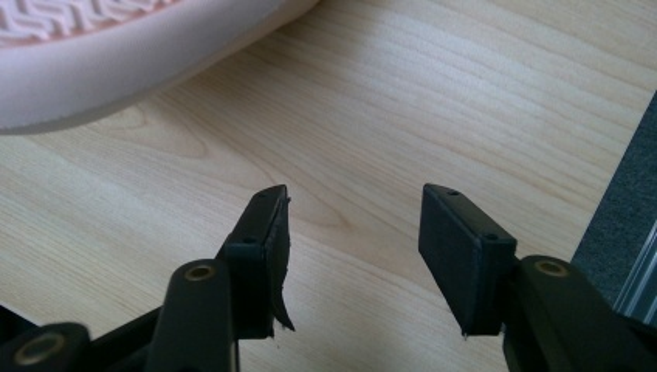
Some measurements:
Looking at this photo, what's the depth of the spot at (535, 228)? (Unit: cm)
about 16.0 centimeters
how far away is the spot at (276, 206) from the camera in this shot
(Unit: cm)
about 9.2 centimeters
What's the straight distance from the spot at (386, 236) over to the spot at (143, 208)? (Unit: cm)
about 12.4 centimeters
